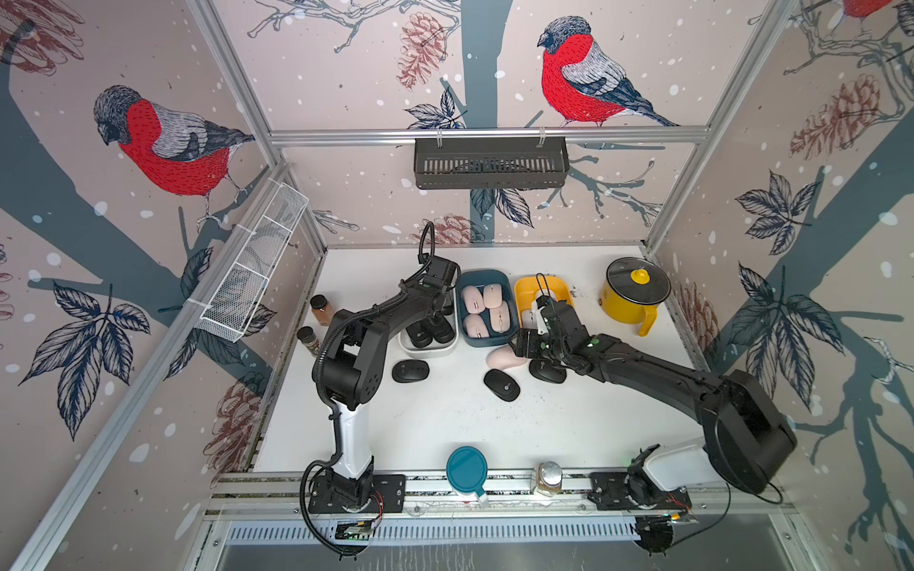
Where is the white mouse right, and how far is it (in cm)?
(528, 316), 101.4 cm
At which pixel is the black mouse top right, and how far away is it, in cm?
(542, 368), 90.4 cm
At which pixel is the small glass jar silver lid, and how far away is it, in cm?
(550, 474), 67.2 cm
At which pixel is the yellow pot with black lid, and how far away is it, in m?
(633, 290), 0.955 m
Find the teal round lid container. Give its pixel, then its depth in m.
(467, 466), 0.715 m
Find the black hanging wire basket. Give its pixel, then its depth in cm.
(473, 163), 107.0 cm
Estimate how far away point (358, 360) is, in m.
0.53
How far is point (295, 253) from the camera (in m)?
1.14
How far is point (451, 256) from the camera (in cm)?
127.1
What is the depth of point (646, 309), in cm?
93.3
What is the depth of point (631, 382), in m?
0.57
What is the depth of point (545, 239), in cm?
126.3
